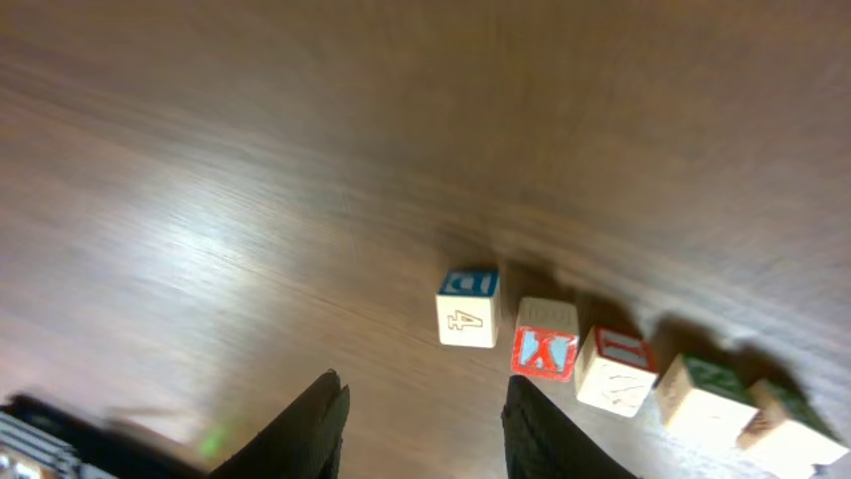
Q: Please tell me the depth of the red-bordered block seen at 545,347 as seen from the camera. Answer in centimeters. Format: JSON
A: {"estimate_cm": 21.6}
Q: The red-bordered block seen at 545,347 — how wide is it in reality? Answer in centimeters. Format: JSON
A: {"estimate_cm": 3.0}
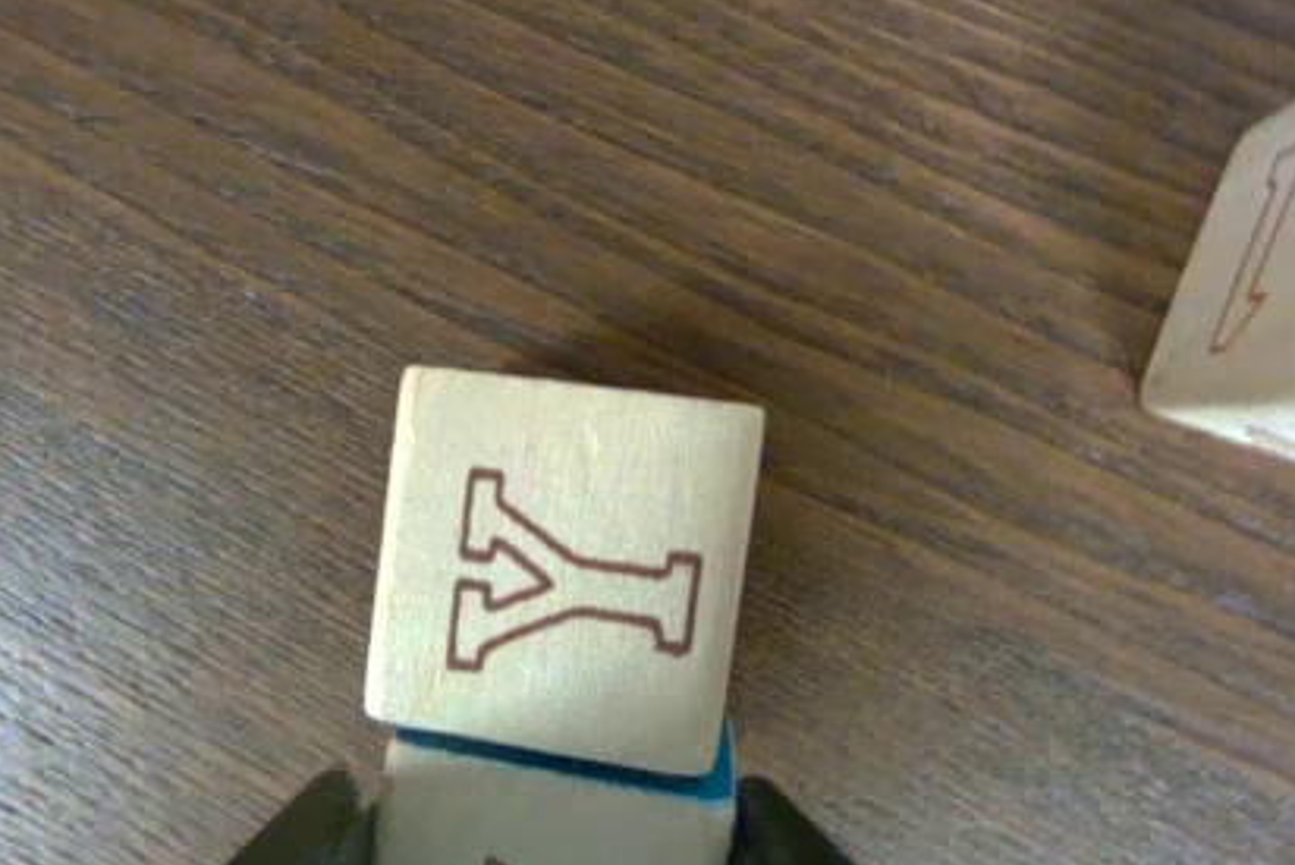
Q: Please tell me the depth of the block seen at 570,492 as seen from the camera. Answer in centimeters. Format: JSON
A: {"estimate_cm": 8.3}
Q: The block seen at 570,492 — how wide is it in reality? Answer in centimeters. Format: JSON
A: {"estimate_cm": 2.9}
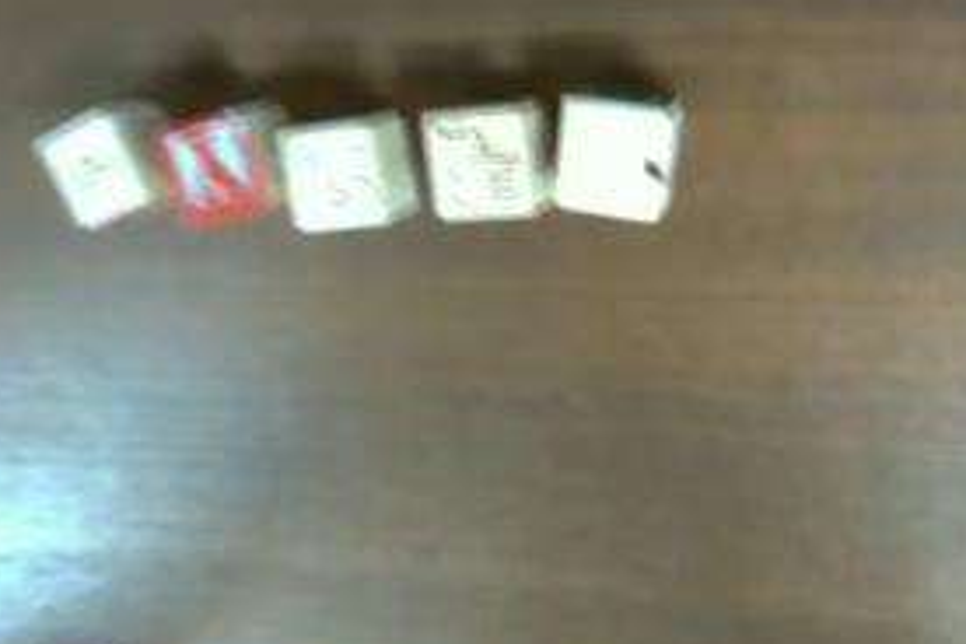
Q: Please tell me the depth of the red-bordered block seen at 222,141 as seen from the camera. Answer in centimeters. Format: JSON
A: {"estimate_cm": 34.5}
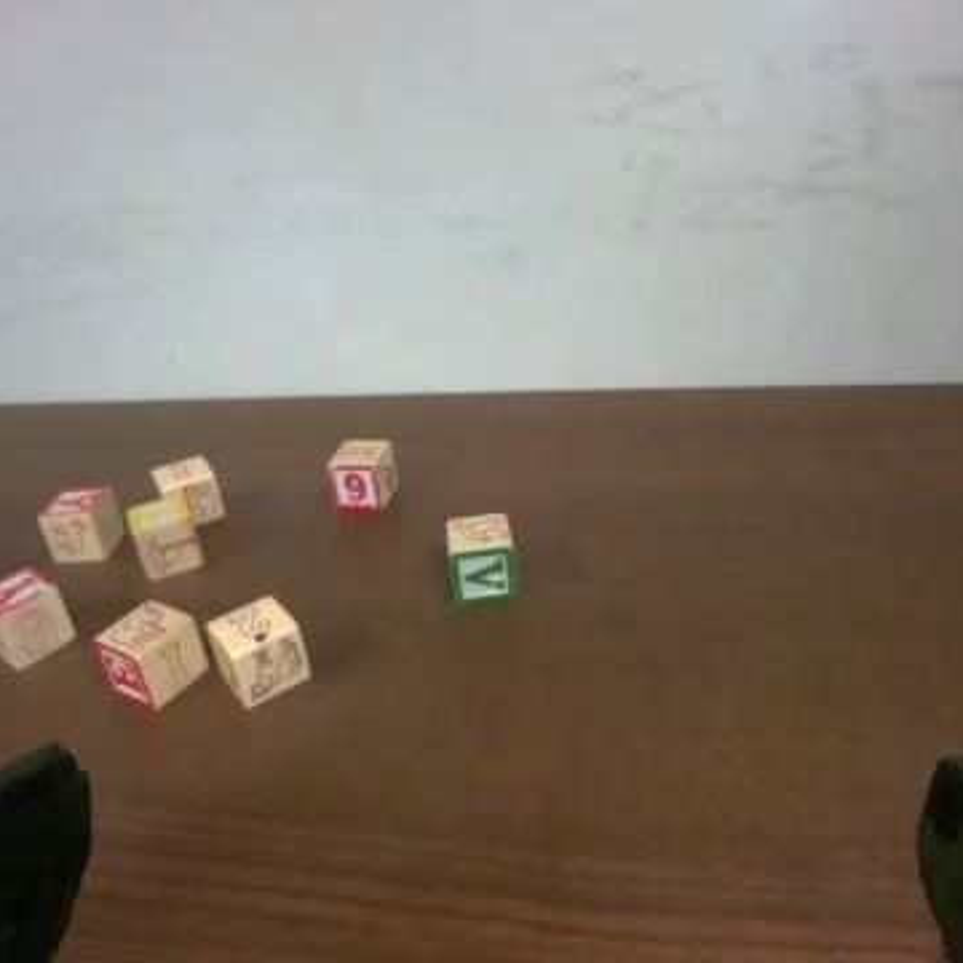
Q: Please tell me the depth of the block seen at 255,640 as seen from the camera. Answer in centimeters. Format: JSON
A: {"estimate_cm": 35.4}
